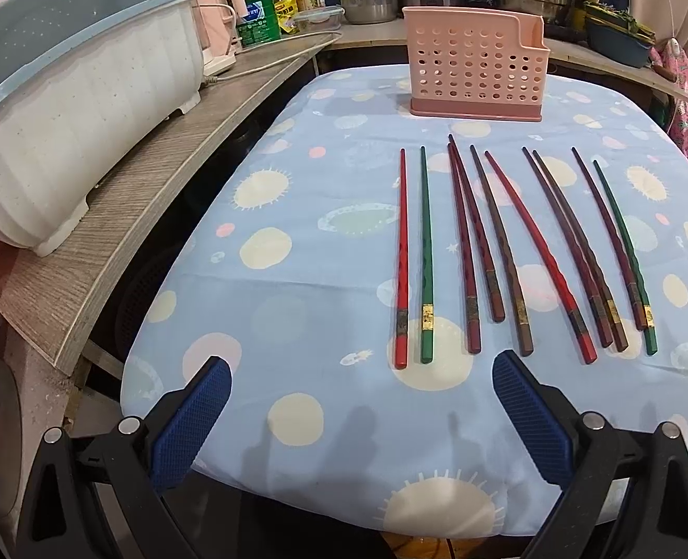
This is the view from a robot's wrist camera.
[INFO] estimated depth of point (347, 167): 32.3 centimetres
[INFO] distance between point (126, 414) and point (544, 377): 30.4 centimetres
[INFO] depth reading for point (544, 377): 16.5 centimetres
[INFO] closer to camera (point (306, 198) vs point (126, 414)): point (126, 414)
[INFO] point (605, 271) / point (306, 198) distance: 27.9 centimetres
